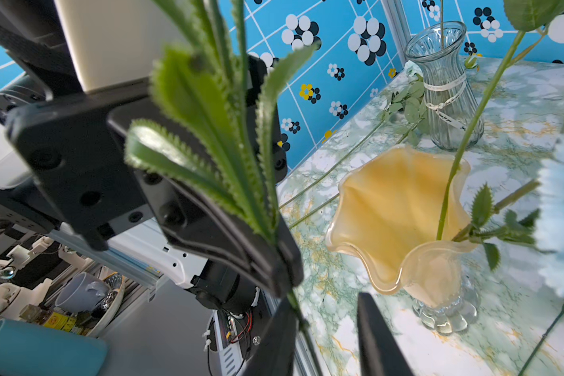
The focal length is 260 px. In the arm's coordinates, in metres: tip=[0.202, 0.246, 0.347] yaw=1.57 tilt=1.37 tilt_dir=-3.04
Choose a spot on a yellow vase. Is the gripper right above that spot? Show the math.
Yellow vase: pixel (408, 268)
Going straight down, the gripper lands at: (320, 308)
Error right in the image ≈ 0.020 m
Error up in the image ≈ 0.070 m
Image right, in the arm's axes = (cos(yaw), sin(yaw)) = (cos(1.57), sin(1.57)) = (0.001, 1.000)
Image up, in the arm's axes = (-sin(yaw), cos(yaw)) = (-1.000, 0.001)
Move = error right × image right + error up × image up = 0.020 × (0.001, 1.000) + 0.070 × (-1.000, 0.001) = (-0.070, 0.020) m
Goal = tip + move = (0.202, 0.246) + (-0.070, 0.020) = (0.132, 0.266) m
Length of the move = √((-0.070)² + 0.020²) = 0.073 m
Lined up (within 0.02 m)? 0.073 ≥ 0.02, so no
